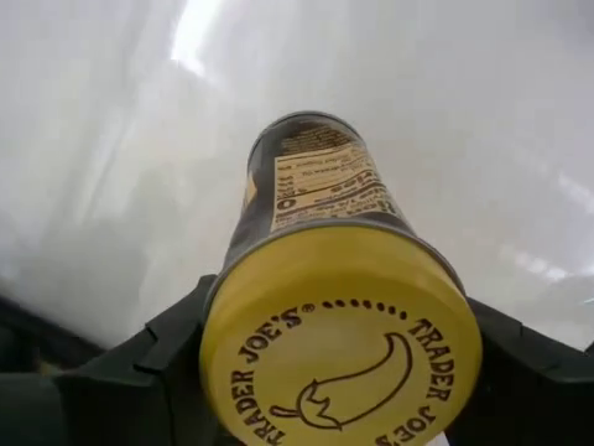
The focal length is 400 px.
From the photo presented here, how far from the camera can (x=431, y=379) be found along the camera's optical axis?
68 mm

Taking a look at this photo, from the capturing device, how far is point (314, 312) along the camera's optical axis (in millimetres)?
62

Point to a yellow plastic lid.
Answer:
(342, 347)

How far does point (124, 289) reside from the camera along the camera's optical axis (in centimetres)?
25.5

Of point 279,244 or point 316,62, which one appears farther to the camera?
point 316,62

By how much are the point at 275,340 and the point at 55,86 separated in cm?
21.8

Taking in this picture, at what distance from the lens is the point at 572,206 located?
0.778 ft

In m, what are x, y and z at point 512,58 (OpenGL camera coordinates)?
(0.111, 0.084, -0.209)

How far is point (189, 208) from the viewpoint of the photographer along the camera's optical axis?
0.776ft

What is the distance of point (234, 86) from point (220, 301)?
172 mm

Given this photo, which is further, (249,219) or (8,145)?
(8,145)

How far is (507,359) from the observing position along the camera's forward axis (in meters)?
0.064

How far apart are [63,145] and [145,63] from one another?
68mm

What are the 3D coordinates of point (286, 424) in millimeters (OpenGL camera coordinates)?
(-2, -36, -71)

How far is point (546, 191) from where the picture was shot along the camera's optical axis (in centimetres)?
23.4

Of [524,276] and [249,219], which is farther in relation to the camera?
[524,276]

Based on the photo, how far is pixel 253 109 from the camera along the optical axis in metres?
0.217

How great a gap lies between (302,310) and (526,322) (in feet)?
0.846
